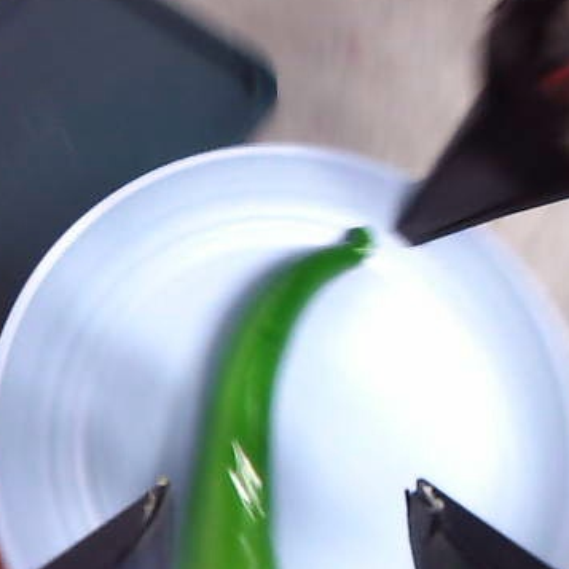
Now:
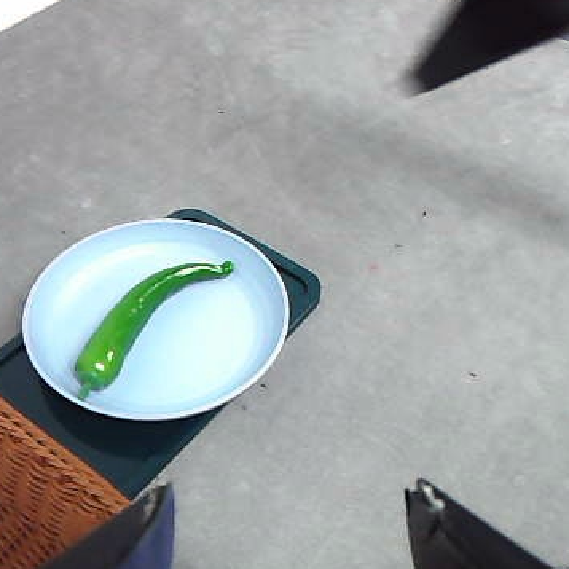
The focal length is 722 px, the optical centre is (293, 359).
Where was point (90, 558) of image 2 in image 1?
on the gripper
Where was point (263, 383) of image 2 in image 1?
hidden
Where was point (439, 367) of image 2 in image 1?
hidden
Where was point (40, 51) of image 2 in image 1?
out of view
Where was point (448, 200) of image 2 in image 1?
out of view
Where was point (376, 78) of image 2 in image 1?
out of view
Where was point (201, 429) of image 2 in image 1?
hidden
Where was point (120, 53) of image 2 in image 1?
out of view
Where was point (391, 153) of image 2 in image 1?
out of view
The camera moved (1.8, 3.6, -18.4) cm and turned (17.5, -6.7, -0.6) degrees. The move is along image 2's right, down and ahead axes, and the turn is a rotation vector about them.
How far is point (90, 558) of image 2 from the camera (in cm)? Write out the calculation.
Match in image 1: it moves with the camera, so can't triangulate
Estimated depth ≈ 9.9 cm
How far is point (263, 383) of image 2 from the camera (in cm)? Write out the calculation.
Match in image 1: hidden, so can't triangulate
Estimated depth ≈ 55.4 cm
